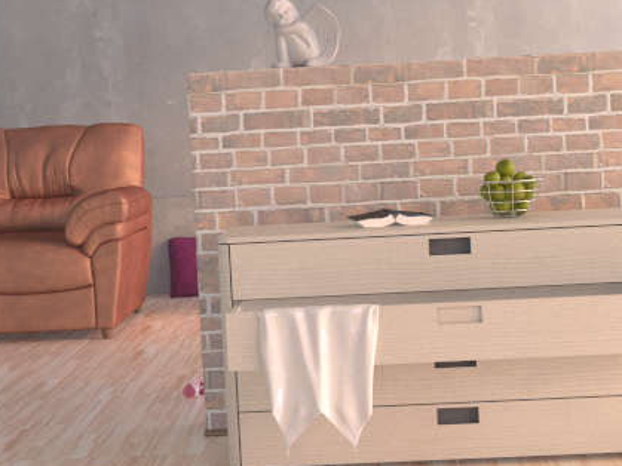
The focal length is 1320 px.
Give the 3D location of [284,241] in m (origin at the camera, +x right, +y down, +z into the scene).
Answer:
(-0.07, 0.02, 3.36)

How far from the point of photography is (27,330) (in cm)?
579

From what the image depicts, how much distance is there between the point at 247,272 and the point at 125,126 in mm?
3339

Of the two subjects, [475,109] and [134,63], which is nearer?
[475,109]

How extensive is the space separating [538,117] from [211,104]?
3.08 ft

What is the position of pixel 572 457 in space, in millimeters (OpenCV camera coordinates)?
(671, 576, 3414)

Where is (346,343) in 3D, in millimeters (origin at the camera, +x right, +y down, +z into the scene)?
(85, 262, 3150)

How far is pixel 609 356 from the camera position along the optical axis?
335 cm

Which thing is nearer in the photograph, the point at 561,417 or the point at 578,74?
the point at 561,417

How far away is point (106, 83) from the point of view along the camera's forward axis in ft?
24.4

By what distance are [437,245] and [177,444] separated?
3.26 ft

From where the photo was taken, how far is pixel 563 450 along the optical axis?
3.38 meters

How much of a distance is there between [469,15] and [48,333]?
9.76 feet

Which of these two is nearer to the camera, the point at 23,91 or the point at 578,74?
the point at 578,74

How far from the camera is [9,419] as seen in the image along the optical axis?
4.24m

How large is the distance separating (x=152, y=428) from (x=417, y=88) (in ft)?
4.26

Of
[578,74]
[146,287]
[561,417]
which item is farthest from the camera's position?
[146,287]

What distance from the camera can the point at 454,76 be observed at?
148 inches

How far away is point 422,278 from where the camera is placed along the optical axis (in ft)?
11.0

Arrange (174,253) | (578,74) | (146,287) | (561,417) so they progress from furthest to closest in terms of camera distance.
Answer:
(174,253) → (146,287) → (578,74) → (561,417)

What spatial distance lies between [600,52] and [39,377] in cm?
245

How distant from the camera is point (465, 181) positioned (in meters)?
3.78

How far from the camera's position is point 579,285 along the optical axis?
3.48 metres
